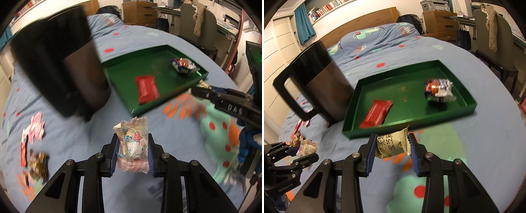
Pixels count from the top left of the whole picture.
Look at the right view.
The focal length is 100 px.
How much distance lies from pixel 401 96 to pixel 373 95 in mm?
90

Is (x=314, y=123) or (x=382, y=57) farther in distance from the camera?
(x=382, y=57)

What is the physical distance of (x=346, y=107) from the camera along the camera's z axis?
27.8 centimetres

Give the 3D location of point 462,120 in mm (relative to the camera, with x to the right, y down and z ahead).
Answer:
(144, 21, 169)

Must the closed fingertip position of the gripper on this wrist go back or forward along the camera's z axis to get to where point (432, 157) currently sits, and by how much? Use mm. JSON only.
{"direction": "back", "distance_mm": 59}

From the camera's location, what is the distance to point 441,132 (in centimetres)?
16.8

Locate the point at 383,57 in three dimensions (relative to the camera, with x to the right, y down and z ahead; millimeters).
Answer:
(-50, -289, 509)

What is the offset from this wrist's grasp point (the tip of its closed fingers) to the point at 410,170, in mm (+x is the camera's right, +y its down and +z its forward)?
(29, 62, 12)

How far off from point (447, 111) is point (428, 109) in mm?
55

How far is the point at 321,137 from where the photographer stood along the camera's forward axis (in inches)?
9.57

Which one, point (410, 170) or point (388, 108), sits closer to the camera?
point (410, 170)

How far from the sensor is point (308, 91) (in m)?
0.185

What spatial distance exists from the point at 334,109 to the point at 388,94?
163mm

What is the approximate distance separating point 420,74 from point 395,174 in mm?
292

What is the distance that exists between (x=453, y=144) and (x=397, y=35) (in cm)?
106.2

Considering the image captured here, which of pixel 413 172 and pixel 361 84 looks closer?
pixel 413 172

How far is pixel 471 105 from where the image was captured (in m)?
0.155

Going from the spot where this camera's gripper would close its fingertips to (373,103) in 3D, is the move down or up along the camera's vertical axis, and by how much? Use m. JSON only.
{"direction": "up", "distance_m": 0.055}

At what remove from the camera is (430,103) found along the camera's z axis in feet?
0.742

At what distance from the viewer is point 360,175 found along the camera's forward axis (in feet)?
0.204

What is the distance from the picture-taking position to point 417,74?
315 mm

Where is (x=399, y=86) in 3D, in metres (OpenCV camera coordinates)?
(0.022, -0.072, 0.300)

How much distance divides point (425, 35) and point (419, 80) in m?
1.443

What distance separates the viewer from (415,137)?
0.583 ft

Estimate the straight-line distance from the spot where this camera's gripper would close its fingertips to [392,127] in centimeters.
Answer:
6.0

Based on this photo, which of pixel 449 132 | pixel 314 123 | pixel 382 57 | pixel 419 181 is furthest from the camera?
pixel 382 57

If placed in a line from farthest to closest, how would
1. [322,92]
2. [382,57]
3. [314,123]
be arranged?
1. [382,57]
2. [314,123]
3. [322,92]
